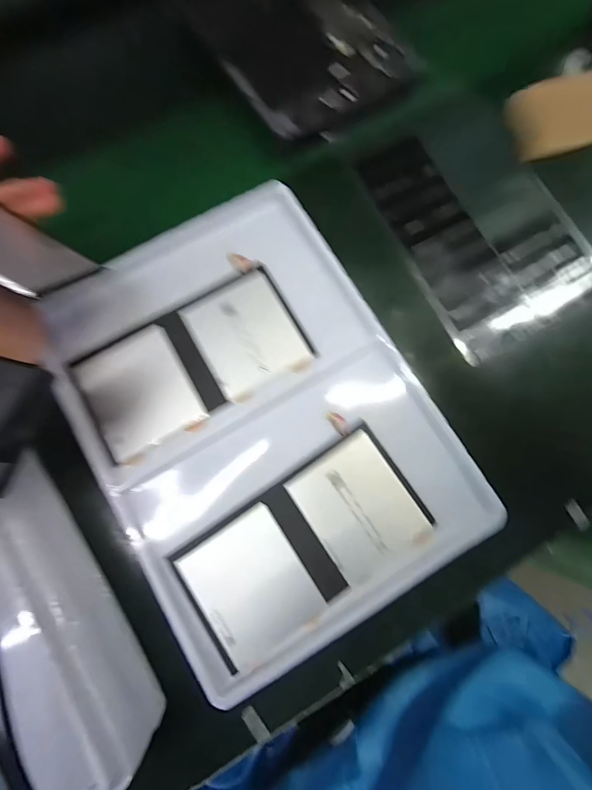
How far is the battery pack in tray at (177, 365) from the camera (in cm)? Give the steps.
Opposite edges: (91, 418), (289, 309)
Real size ≈ 17.7 cm
Size in the image = √((289 - 91)² + (418 - 309)²) = 226 px
Focal length ≈ 380 px
Distance from the camera = focal length · real size / size in the image = 380 · 17.7 / 226 = 29.8 cm
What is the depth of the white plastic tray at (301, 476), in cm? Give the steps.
Opposite edges: (129, 250), (371, 616)
Real size ≈ 34.6 cm
Size in the image = √((371 - 129)² + (616 - 250)²) = 439 px
Distance from the camera = focal length · real size / size in the image = 380 · 34.6 / 439 = 29.9 cm
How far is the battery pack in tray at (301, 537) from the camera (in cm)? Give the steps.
Opposite edges: (204, 625), (403, 480)
Real size ≈ 18.0 cm
Size in the image = √((403 - 204)² + (625 - 480)²) = 246 px
Distance from the camera = focal length · real size / size in the image = 380 · 18.0 / 246 = 27.8 cm
